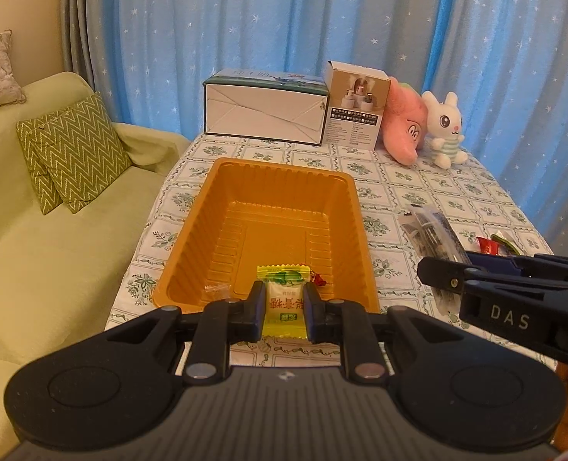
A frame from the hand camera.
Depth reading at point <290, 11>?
About 74 cm
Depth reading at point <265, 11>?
About 73 cm
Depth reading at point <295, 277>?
About 15 cm
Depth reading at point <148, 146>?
About 105 cm
